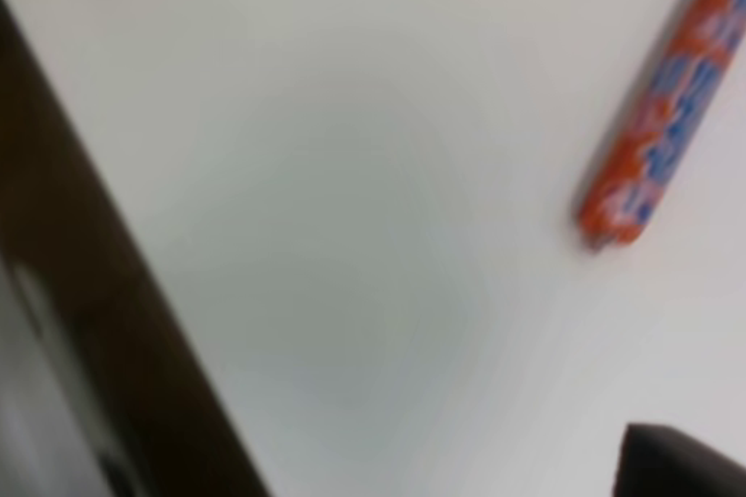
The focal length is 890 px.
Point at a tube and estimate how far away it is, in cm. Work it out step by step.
Location: (664, 106)
Opposite edges: (649, 84), (703, 113)
Span in pixels = √((703 − 649)² + (113 − 84)²) = 61 px
Physical span ≈ 2.4 cm
Depth = focal length × physical span / span in pixels = 890 × 2.4 / 61 = 35.0 cm
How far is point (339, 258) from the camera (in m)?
0.366
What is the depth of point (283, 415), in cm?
34.6
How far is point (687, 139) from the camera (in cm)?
35.4
